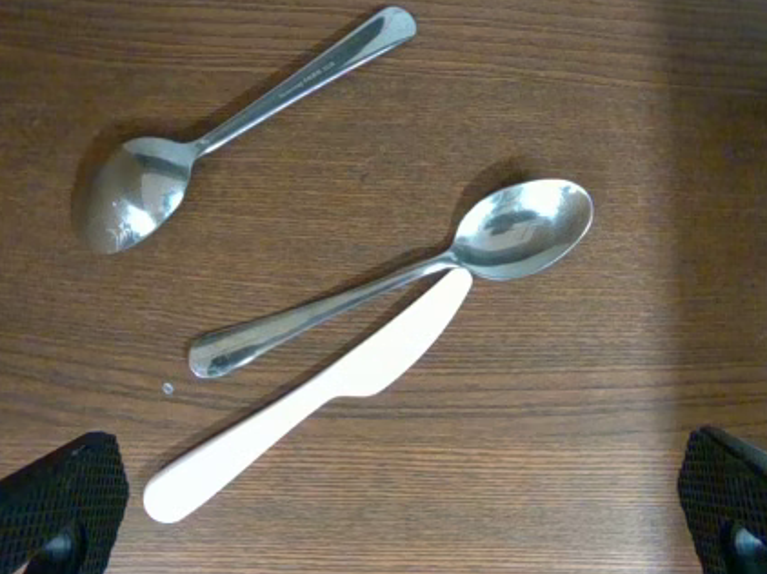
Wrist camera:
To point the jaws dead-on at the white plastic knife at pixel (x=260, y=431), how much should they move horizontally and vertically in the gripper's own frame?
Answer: Left: 66 mm, down: 117 mm
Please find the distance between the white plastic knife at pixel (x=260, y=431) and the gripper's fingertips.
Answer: Around 188 mm
